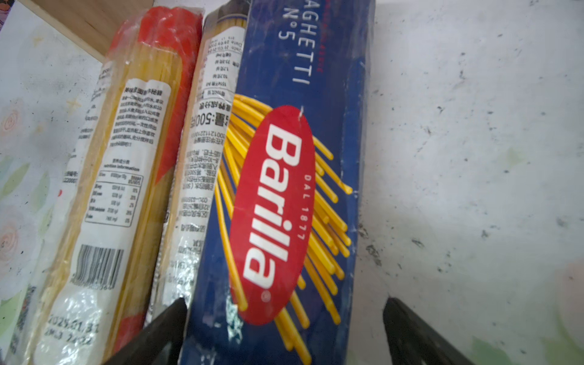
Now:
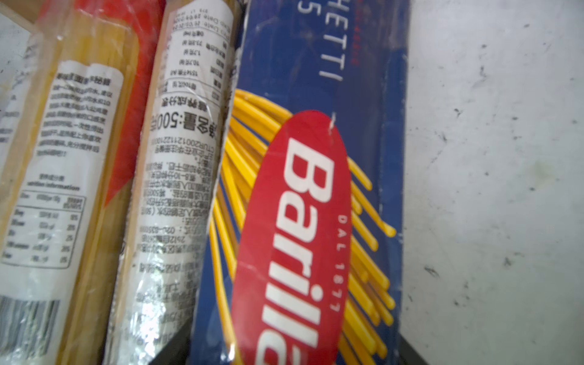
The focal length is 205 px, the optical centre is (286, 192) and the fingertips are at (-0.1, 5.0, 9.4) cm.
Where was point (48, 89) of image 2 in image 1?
[118, 99]
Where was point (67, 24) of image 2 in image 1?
[132, 52]
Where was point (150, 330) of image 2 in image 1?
[187, 273]
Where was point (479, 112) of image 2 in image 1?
[459, 108]
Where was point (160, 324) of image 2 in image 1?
[194, 269]
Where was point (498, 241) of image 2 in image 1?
[476, 216]
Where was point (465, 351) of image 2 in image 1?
[447, 311]
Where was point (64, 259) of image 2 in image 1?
[128, 220]
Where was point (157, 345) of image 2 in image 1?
[192, 285]
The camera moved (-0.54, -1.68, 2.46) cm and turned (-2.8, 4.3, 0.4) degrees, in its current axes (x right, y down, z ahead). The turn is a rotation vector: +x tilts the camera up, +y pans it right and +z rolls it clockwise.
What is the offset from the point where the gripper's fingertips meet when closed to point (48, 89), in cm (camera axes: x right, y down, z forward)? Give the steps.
Match in image 1: (118, 99)
Lens distortion: small
With the camera's turn undone = (118, 99) rotated by (2.8, -4.3, -0.4) degrees = (85, 81)
Shift in x = 85 − 48 = 37 px
Pixels from centre = 85 − 286 = -201 px
Depth = (focal length × move right − pixels from centre × move ahead) / shift = (205 × (-0.54) − (-201) × 2.46) / 37 = (-110.7 − (-494.46)) / 37 = 383.76 / 37 = 10.4 cm
Right of the camera ≈ -12.1 cm
Down from the camera ≈ -5.0 cm
Offset = (right, down, depth) − fingertips = (-12.1, -5.0, 10.4) − (-0.1, 5.0, 9.4) = (-12.0, -10.0, 1.0) cm
Is that point where the fingertips would close? no
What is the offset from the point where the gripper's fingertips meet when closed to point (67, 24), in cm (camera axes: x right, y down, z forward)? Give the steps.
Match in image 1: (132, 52)
Lens distortion: small
With the camera's turn undone = (132, 52) rotated by (2.8, -4.3, -0.4) degrees = (99, 28)
Shift in x = 99 − 67 = 32 px
Pixels from centre = 99 − 286 = -187 px
Depth = (focal length × move right − pixels from centre × move ahead) / shift = (205 × (-0.54) − (-187) × 2.46) / 32 = (-110.7 − (-460.02)) / 32 = 349.32 / 32 = 10.9 cm
Right of the camera ≈ -11.7 cm
Down from the camera ≈ -8.4 cm
Offset = (right, down, depth) − fingertips = (-11.7, -8.4, 10.9) − (-0.1, 5.0, 9.4) = (-11.6, -13.4, 1.5) cm
Is that point where the fingertips would close? no
